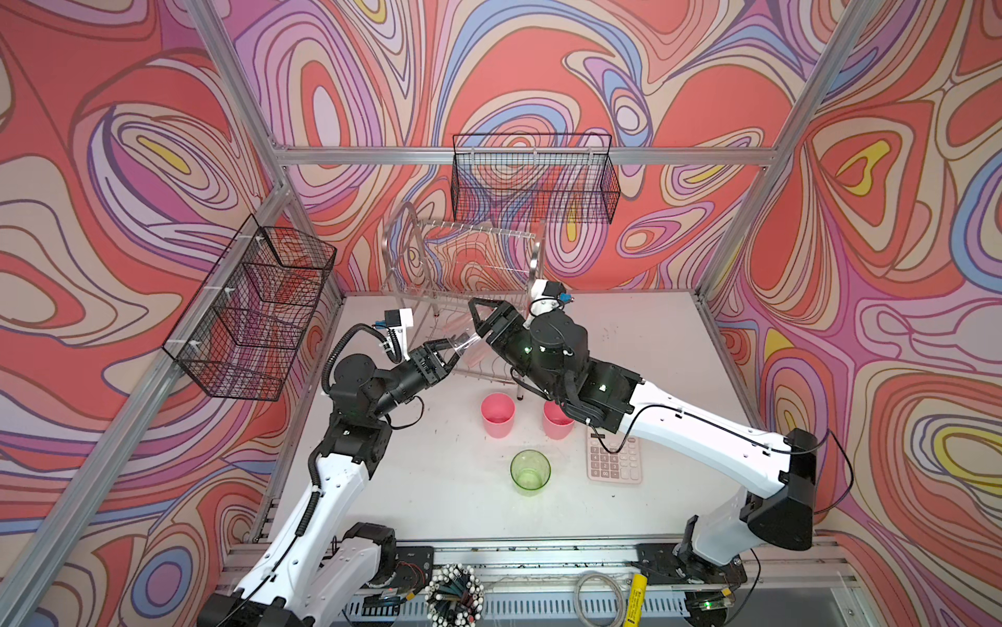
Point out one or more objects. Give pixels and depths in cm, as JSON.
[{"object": "bundle of coloured cables", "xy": [455, 588], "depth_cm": 60.2}]
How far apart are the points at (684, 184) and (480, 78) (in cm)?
59.0
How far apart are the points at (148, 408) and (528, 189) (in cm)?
89.5
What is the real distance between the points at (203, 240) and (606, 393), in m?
0.769
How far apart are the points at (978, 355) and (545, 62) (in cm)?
88.7
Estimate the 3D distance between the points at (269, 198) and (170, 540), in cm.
71.9
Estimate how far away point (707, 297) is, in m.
1.283
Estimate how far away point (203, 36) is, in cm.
72.0
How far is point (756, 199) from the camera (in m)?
1.012
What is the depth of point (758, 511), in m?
0.455
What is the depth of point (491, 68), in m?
0.817
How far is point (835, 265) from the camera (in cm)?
77.7
